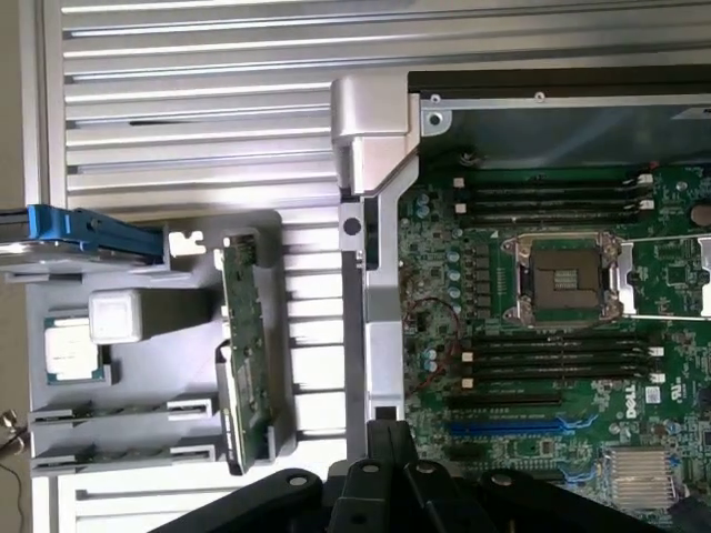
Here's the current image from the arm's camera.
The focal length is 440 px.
From the viewpoint of this photo, point 693,203 is 35.5cm away.
The distance from the camera to the CPU chip at 72,350 is 35.2cm.
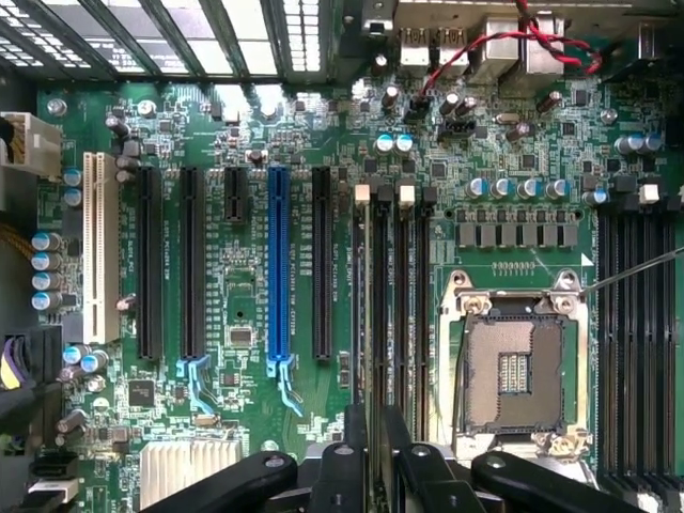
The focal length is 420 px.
From the viewpoint of this photo, point 557,364 is 21.0cm away.
The distance from the camera to point 30,217 is 19.6cm.
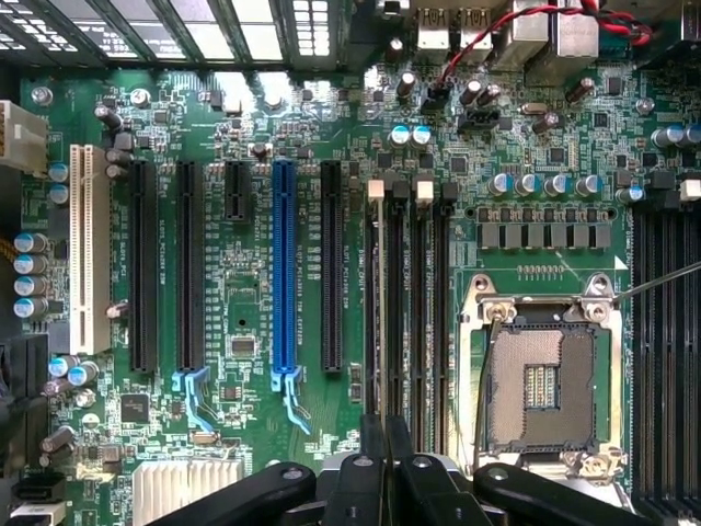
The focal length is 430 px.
From the viewpoint of this photo, the motherboard at 251,274 is 19.2cm away.
The distance from the camera to point 216,296 is 19.1cm.
